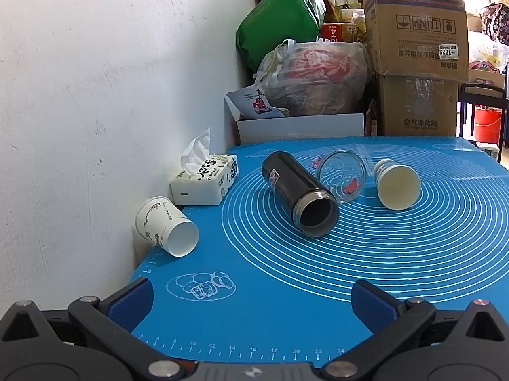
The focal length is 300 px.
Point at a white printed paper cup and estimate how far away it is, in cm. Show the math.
Pixel: (167, 221)
Endpoints: (152, 243), (182, 212)
Size in pixels = sqrt((182 - 152)**2 + (243 - 212)**2) = 43 px
Real size ~ 5.6 cm
Distance from the camera = focal length * real size / size in pixels = 300 * 5.6 / 43 = 39.1 cm
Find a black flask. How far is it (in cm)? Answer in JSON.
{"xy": [300, 199], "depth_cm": 36.1}
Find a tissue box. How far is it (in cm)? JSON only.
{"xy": [205, 184], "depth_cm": 48.4}
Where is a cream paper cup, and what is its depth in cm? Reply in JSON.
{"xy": [396, 184], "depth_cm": 39.4}
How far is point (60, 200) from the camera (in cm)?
26.8
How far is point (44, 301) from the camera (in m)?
0.235
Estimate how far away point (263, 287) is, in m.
0.310
